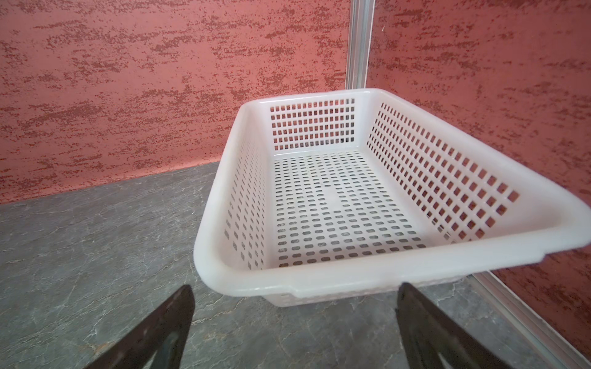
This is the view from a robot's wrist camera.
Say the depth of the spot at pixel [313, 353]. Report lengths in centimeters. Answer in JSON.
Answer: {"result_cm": 17}
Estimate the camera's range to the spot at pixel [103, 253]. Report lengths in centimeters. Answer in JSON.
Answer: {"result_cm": 27}
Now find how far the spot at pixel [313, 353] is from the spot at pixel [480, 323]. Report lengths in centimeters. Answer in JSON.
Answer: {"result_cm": 15}
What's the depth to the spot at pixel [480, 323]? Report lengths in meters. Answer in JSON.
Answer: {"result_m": 0.18}
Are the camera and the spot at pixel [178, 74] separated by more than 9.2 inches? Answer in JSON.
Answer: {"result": true}
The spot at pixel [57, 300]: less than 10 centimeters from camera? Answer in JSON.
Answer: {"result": false}
